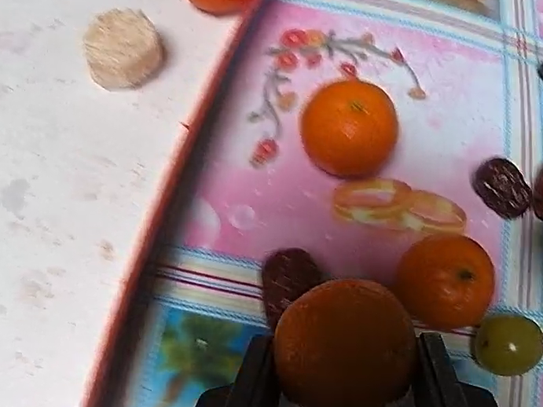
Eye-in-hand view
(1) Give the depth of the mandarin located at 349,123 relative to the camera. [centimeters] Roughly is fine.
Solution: 16 cm, roughly.
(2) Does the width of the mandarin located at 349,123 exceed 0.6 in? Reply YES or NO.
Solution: YES
